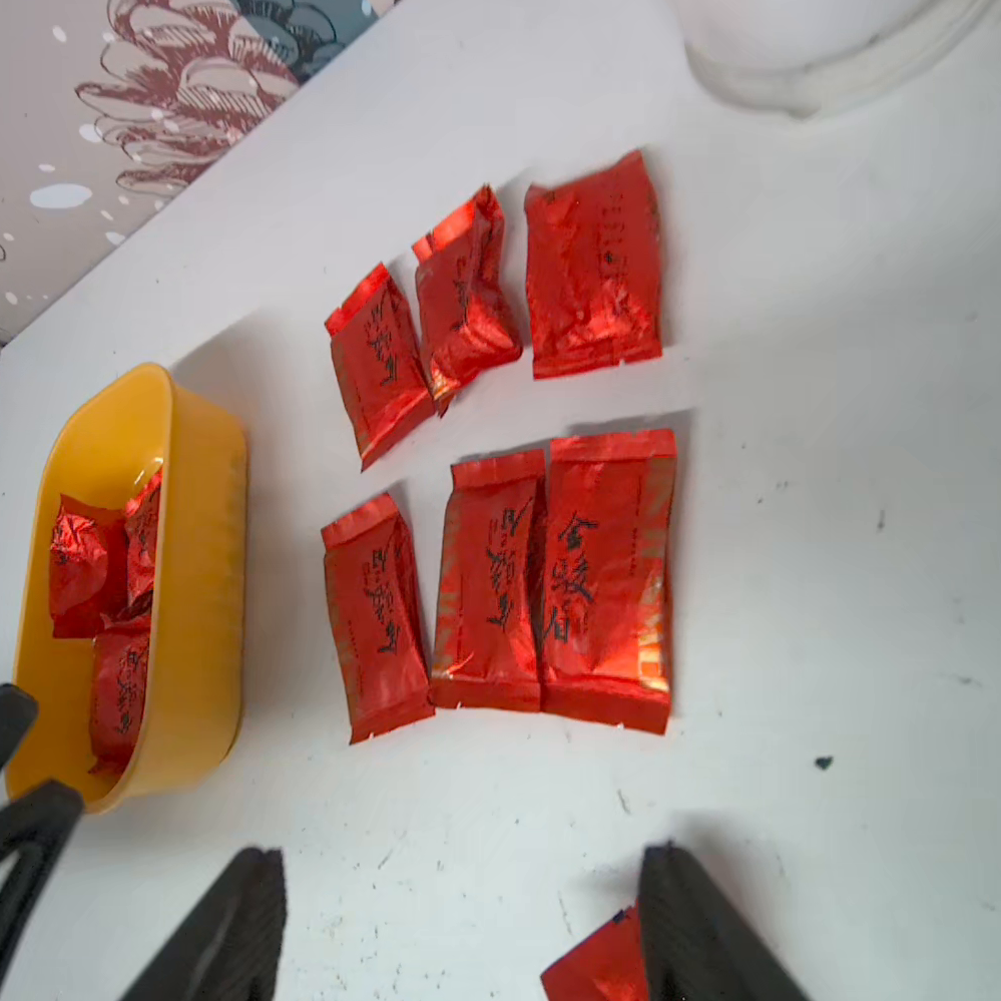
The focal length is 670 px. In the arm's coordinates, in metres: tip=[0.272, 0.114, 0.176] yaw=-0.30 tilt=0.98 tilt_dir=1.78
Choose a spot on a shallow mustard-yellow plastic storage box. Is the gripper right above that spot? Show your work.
Shallow mustard-yellow plastic storage box: pixel (187, 724)
Going straight down, the gripper lands at: (755, 812)
Gap right in the image ≈ -0.264 m
Gap up in the image ≈ 0.029 m
Image right, in the arm's axes = (cos(yaw), sin(yaw)) = (cos(-0.30), sin(-0.30)) = (0.955, -0.296)
Image up, in the arm's axes = (-sin(yaw), cos(yaw)) = (0.296, 0.955)
Move = gap right · image right + gap up · image up = -0.264 · (0.955, -0.296) + 0.029 · (0.296, 0.955) = (-0.244, 0.106) m
New position = tip + move = (0.272, 0.114) + (-0.244, 0.106) = (0.028, 0.220) m
Distance to move = √((-0.244)² + 0.106²) = 0.266 m
Lined up (within 0.02 m)? 0.266 ≥ 0.02, so no
